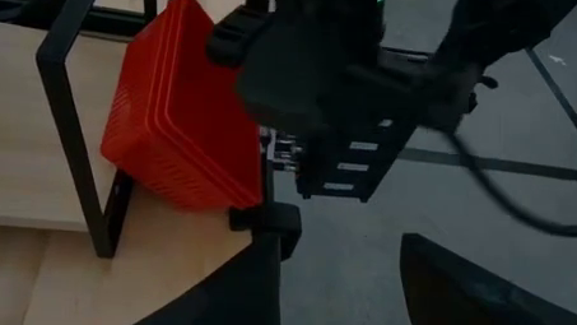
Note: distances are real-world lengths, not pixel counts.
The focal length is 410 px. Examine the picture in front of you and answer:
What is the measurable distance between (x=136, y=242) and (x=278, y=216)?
115mm

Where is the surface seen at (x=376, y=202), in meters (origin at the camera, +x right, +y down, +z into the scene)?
(0.319, 0.143, 1.473)

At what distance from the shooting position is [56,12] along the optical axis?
391mm

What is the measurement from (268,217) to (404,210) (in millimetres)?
1211

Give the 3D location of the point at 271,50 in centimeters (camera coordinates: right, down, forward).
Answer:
(-0.9, -6.2, 23.5)

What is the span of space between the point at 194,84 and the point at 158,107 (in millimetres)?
43

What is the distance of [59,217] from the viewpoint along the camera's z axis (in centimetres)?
27.6

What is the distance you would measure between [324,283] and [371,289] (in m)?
0.151

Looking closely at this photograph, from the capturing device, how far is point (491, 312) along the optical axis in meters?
0.063

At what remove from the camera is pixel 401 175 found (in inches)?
62.47

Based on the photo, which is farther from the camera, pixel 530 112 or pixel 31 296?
pixel 530 112

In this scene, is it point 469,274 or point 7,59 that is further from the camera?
point 7,59

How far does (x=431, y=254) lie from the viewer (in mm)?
89

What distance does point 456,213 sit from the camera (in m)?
1.521

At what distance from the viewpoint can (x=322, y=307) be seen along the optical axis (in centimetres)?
117.6

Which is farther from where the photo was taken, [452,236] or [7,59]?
[452,236]

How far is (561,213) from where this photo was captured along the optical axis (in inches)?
64.78

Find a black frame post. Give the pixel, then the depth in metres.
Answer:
[69,116], 0.203 metres
